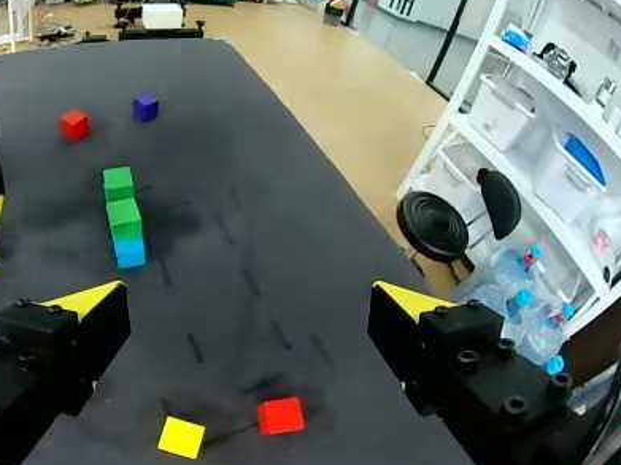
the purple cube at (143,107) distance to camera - 0.441 meters
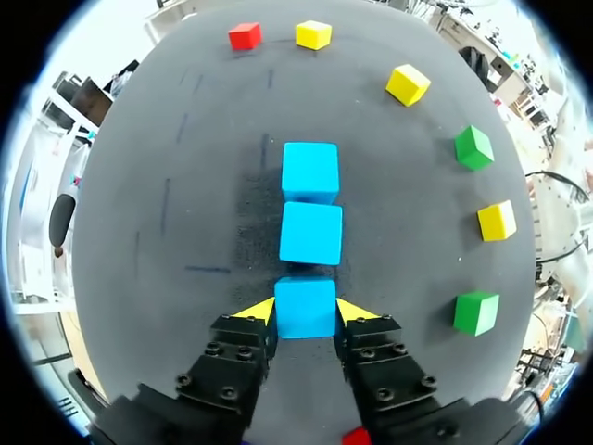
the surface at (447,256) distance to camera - 0.125 meters
